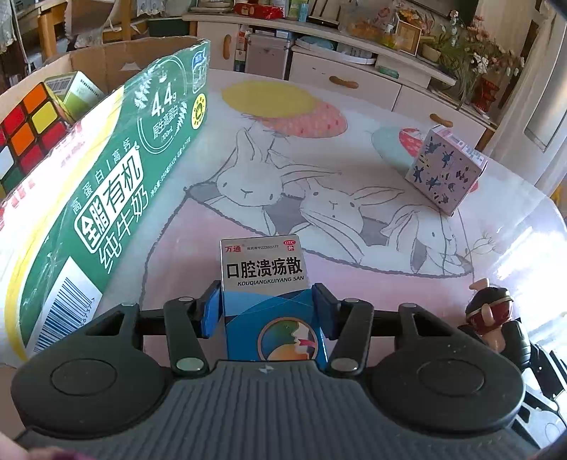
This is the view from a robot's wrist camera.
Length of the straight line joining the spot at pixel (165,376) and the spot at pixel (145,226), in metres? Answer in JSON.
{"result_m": 0.173}
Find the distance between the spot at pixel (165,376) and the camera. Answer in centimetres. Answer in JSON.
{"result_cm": 5.7}
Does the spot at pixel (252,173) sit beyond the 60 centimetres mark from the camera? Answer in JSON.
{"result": false}
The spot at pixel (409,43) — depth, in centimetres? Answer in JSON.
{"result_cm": 81.8}
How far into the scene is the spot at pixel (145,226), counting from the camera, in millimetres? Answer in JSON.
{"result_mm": 205}
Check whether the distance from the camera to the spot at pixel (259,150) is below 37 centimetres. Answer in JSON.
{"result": true}
